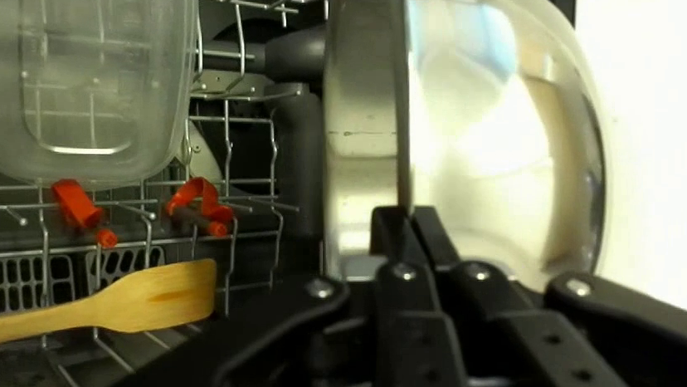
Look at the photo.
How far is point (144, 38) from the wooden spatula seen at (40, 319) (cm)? 22.8 centimeters.
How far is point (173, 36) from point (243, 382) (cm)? 38.5 centimeters.
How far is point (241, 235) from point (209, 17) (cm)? 19.5 centimeters.
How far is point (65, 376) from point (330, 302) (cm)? 35.4 centimeters.
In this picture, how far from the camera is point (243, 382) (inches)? 3.8 inches.
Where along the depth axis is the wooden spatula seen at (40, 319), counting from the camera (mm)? 452 millimeters.
